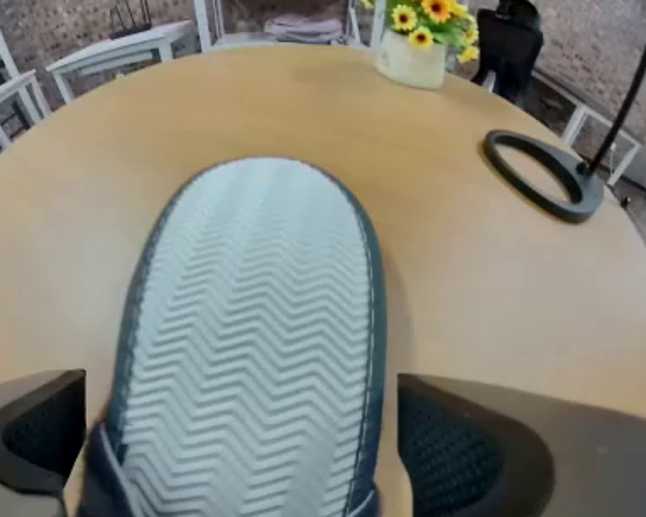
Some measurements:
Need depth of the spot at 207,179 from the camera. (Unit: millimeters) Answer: 112
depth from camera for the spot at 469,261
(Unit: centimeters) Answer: 17.8
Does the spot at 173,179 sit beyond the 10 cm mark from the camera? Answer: yes
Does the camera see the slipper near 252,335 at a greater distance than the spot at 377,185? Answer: no
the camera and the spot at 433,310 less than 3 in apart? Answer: no
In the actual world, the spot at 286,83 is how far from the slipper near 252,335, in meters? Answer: 0.402
